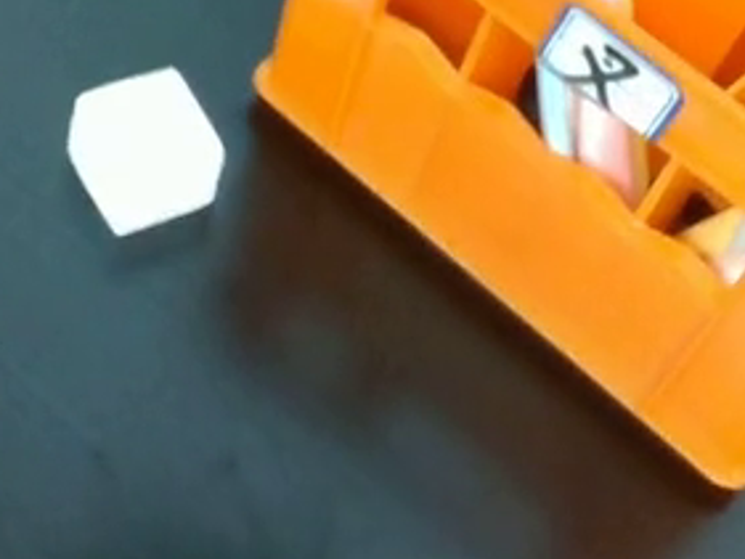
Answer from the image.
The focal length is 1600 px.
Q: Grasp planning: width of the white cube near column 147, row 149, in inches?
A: 1.6 inches
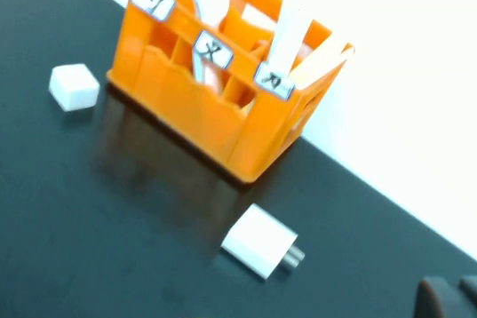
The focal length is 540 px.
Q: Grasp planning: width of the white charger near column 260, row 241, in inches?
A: 2.0 inches
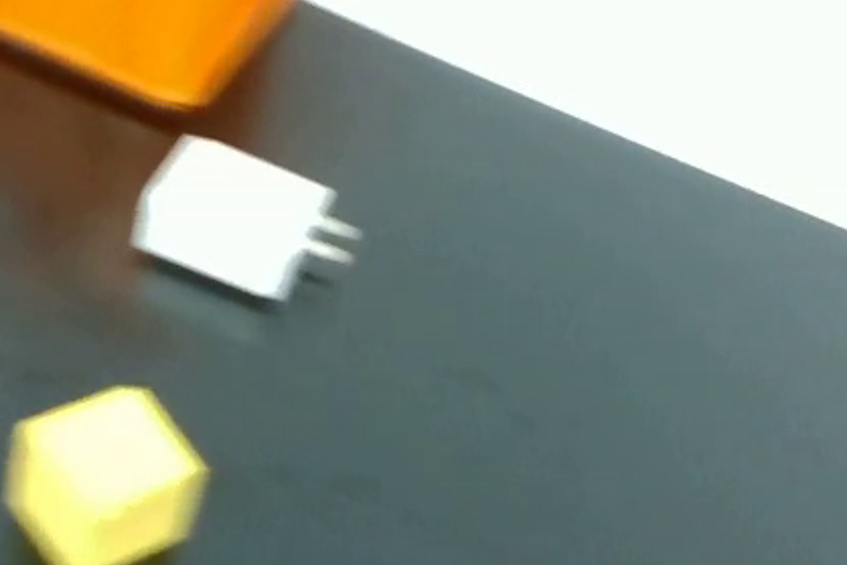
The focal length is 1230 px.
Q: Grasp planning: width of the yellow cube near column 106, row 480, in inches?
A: 2.3 inches
